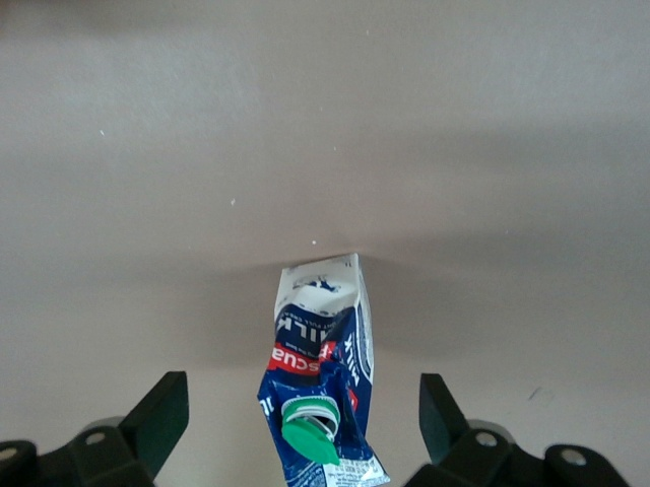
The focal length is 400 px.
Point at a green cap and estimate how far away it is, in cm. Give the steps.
Pixel: (310, 436)
Edges: (310, 397), (310, 460)
Apparent span = 460 − 397 = 63 px
Actual span ≈ 3.2 cm
Distance from the camera = focal length × actual span ÷ apparent span = 400 × 3.2 ÷ 63 = 20.3 cm
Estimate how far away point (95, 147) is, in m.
0.355
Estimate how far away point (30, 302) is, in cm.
41.0
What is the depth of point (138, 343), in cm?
42.3
